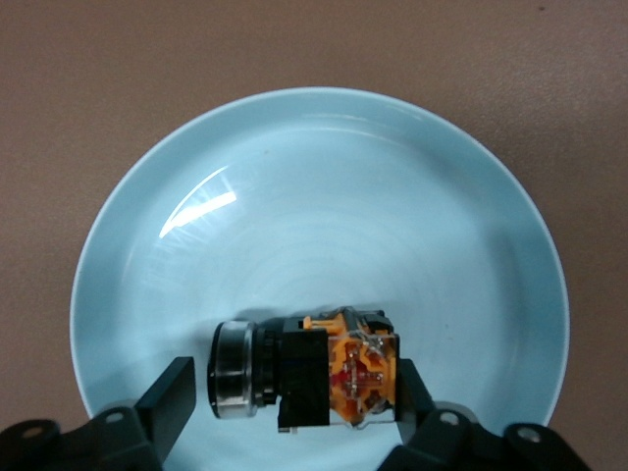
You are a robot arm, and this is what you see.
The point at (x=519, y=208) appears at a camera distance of 0.136 m.
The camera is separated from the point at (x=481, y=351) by 0.154 m.
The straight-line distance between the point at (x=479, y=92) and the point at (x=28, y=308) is 0.205 m.
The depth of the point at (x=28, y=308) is 0.160 m.
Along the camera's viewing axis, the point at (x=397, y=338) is 0.134 m out.
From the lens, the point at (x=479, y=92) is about 0.148 m away.
